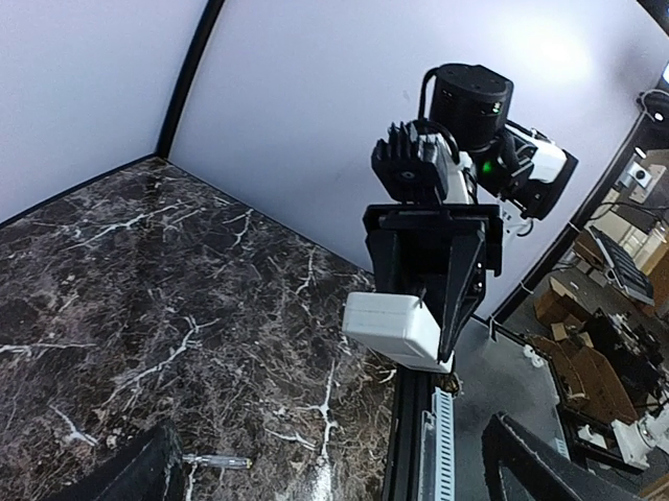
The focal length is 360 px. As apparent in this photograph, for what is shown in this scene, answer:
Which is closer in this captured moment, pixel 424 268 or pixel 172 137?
pixel 424 268

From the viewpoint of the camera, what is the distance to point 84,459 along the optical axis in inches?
10.71

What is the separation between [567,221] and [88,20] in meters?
1.070

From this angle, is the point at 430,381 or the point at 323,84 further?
the point at 323,84

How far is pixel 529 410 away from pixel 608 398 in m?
1.458

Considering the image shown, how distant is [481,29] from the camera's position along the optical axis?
608 millimetres

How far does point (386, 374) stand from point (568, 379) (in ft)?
6.375

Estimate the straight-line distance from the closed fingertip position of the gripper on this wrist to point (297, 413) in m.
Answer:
0.403

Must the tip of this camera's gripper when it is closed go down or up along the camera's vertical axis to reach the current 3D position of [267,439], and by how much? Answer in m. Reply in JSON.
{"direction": "down", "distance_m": 0.181}

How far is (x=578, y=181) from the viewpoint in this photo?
2.253 ft

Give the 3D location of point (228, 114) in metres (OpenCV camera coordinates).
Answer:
(-0.240, -0.340, 0.820)

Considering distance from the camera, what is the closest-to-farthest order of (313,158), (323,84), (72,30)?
(72,30), (323,84), (313,158)

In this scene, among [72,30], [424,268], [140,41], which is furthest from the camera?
[140,41]

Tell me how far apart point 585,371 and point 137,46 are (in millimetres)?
2558

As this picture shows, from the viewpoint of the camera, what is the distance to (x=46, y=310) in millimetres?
377

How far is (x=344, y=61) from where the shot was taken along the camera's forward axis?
27.89 inches

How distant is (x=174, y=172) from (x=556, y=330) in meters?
3.664

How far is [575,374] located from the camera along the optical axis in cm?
177.1

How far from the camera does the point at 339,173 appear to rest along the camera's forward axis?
0.824 m

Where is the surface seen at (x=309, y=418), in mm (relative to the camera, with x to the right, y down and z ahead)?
(-22, 228, 458)

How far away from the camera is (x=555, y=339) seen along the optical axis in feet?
9.553

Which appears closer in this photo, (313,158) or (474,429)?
(474,429)

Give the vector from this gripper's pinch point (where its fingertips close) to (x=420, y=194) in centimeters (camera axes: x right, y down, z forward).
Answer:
(5.5, -8.9, 11.9)

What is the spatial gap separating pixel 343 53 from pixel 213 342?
63.5 centimetres

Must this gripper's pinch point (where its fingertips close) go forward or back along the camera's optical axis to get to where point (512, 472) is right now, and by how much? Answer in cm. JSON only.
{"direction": "back", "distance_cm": 1.7}

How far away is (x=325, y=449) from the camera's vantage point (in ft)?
1.403

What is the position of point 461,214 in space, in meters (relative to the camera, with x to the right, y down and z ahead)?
(0.093, -0.026, 0.234)
